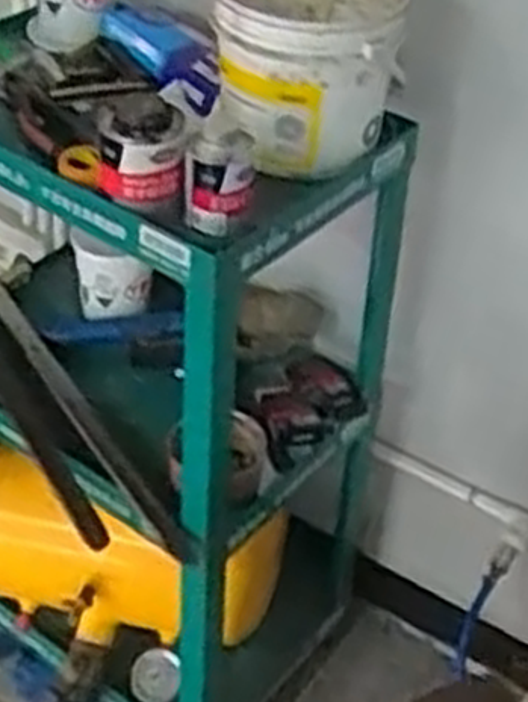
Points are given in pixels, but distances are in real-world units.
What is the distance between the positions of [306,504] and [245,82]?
28.43 inches

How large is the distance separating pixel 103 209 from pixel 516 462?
0.74 metres

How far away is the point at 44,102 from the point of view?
1382 millimetres

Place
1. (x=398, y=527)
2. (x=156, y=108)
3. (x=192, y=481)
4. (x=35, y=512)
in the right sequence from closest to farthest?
(x=156, y=108), (x=192, y=481), (x=35, y=512), (x=398, y=527)

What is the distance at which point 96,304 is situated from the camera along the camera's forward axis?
1656mm

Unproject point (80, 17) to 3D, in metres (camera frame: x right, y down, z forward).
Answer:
(-0.234, -0.425, 1.504)

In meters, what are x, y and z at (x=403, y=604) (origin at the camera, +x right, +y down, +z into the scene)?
(0.210, 0.376, 1.864)

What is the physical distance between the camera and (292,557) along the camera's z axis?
1795 millimetres

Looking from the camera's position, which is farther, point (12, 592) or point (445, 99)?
point (12, 592)

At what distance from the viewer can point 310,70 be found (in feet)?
3.98

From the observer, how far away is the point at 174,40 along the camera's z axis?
1.47 m

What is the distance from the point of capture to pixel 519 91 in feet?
4.45

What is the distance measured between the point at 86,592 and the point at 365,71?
75.3cm

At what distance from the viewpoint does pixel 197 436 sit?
51.95 inches

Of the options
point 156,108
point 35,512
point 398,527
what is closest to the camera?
point 156,108

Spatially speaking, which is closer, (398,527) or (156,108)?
(156,108)

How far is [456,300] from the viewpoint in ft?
5.32

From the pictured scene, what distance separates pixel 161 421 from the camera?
5.274 ft

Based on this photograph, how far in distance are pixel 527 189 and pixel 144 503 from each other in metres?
0.59

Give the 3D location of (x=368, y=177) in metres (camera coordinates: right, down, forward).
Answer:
(0.116, -0.192, 1.321)

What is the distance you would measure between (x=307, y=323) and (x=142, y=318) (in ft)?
0.88

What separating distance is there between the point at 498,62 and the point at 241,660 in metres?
0.89
